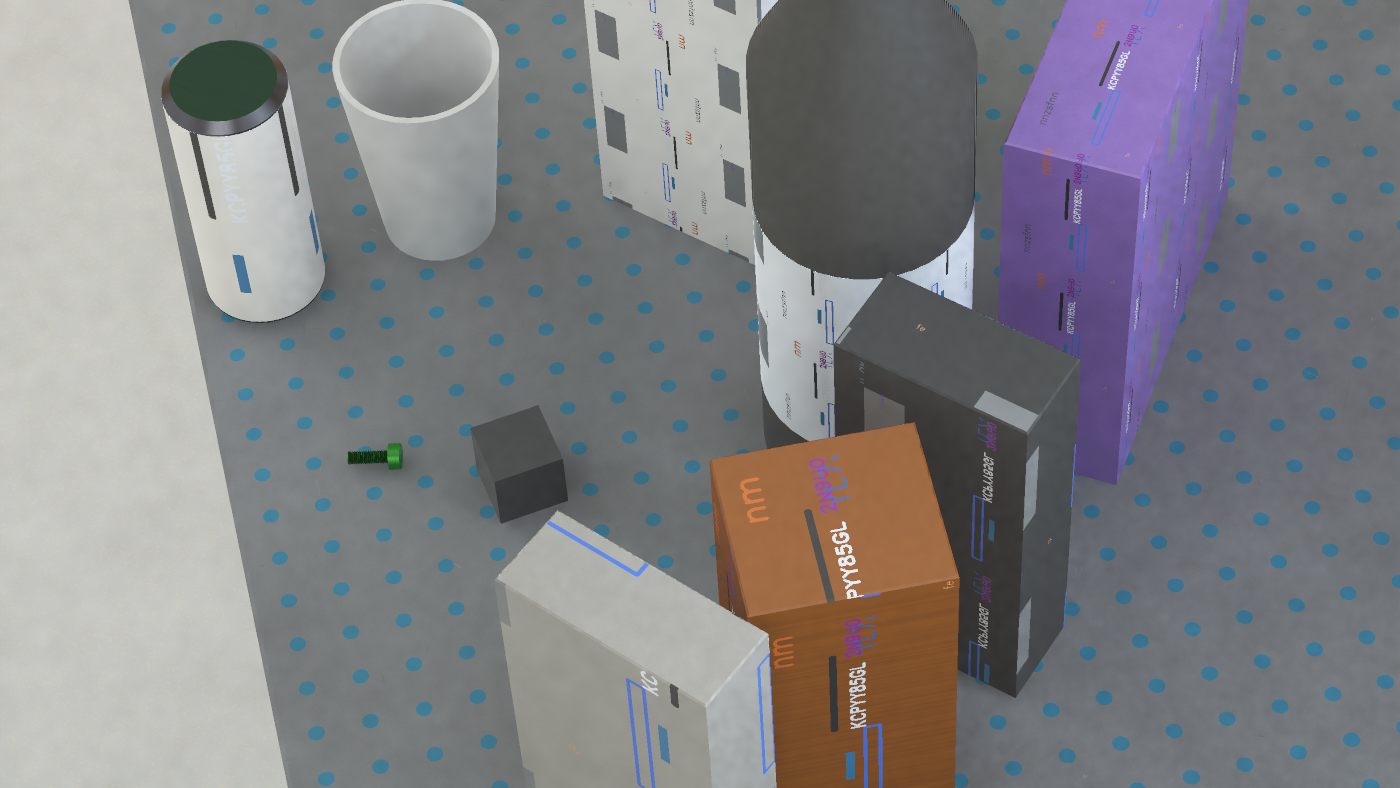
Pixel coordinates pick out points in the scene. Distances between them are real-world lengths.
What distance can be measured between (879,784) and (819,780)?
0.085 ft

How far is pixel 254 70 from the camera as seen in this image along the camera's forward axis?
1.550 metres

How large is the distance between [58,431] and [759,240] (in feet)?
3.770

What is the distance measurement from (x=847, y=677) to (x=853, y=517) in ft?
0.206

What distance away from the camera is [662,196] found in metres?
1.648

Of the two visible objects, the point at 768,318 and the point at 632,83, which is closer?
the point at 768,318

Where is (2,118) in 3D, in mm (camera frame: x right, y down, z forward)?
(-506, -200, 2693)

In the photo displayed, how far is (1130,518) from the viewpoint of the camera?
155.7 centimetres

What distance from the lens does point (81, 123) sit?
2686 mm

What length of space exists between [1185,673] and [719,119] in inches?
12.05

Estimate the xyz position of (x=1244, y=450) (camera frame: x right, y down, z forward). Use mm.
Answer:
(231, 24, 1576)

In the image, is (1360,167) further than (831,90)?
Yes

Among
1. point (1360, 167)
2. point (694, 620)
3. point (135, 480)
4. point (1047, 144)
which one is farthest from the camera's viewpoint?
point (135, 480)

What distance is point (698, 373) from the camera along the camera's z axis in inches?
63.50

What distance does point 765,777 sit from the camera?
1.378 metres

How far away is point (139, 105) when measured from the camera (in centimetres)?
269.5

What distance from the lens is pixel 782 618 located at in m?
1.316
